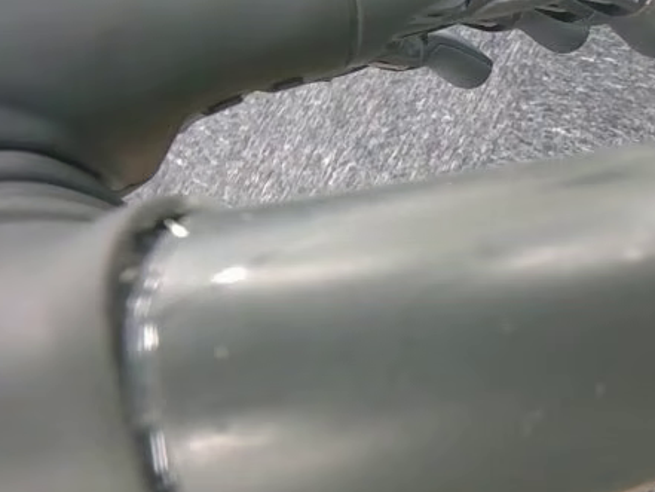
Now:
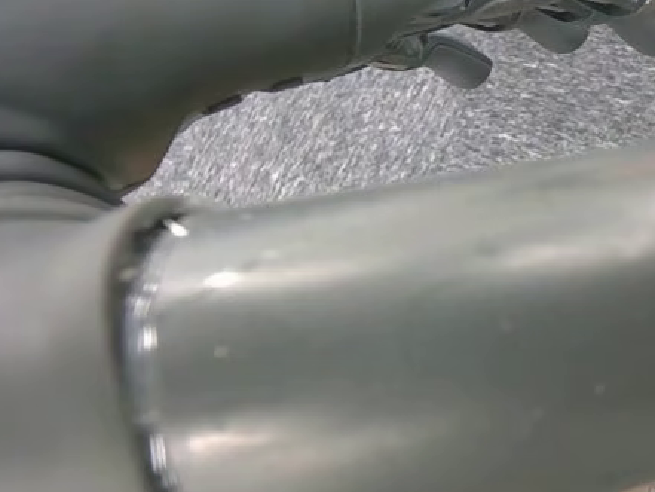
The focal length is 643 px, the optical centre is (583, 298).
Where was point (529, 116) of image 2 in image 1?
[584, 111]
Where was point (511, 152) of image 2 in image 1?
[564, 147]
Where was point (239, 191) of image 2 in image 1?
[292, 173]
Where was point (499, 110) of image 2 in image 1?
[554, 104]
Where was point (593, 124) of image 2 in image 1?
[649, 122]
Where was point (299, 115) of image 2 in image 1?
[353, 100]
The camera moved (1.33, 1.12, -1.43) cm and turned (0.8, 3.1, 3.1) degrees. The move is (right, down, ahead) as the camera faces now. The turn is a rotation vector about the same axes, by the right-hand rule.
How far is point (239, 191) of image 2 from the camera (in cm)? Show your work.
Match in image 1: (292, 173)
Lens distortion: small
With the camera's turn undone = (292, 173) rotated by (-0.8, -3.1, -3.1) degrees = (243, 196)
Shift in y = 196 - 191 = 5 px, too small to triangulate
Depth by eye: about 87.3 cm
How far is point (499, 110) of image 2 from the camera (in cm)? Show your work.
Match in image 1: (554, 104)
Lens distortion: small
With the camera's turn undone = (554, 104) rotated by (-0.8, -3.1, -3.1) degrees = (509, 116)
Shift in x = 509 - 499 = 10 px
Pixels from centre = 509 - 583 = -74 px
Depth = (focal length * move right - pixels from centre * move ahead) / shift = (643 * 1.33 - (-74) * (-1.43)) / 10 = (855.19 - 105.82) / 10 = 749.37 / 10 = 74.9 cm
